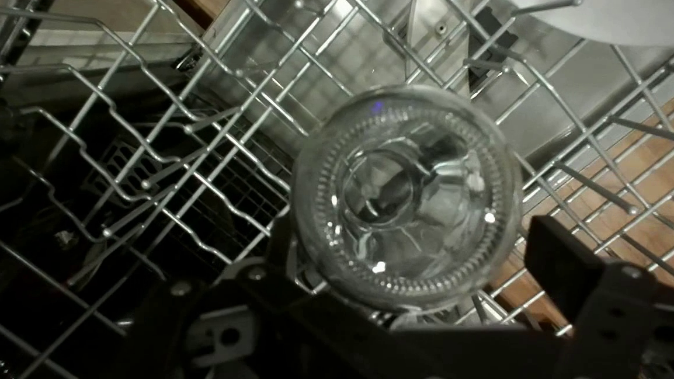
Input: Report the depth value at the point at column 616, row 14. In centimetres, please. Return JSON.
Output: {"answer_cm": 21.8}
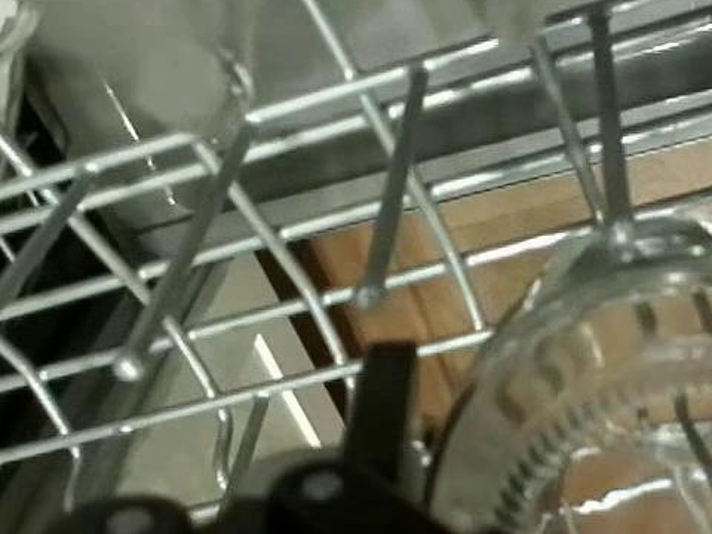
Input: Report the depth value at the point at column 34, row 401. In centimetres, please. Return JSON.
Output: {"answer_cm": 35.7}
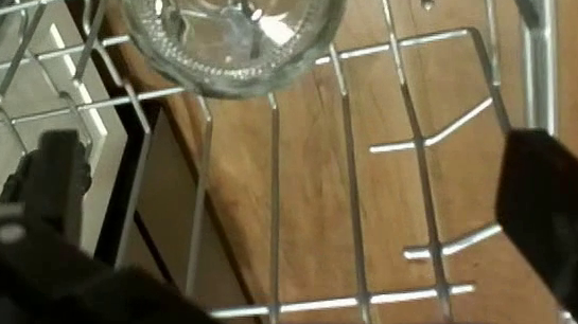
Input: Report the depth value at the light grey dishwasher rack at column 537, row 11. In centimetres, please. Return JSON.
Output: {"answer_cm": 24.5}
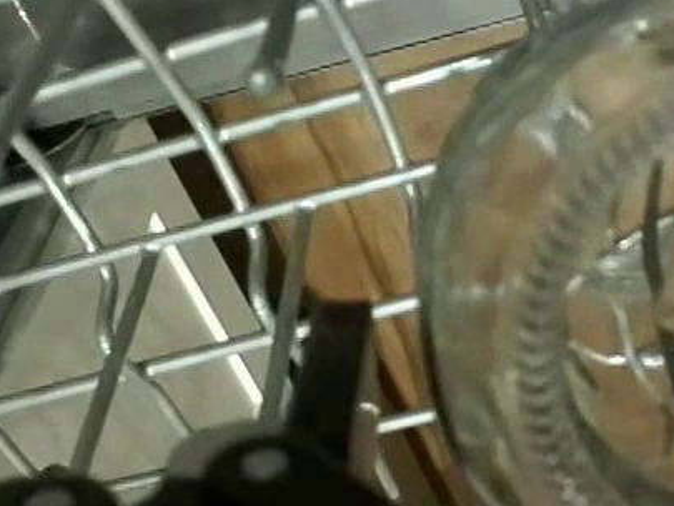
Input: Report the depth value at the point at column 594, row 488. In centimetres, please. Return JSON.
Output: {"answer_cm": 13.6}
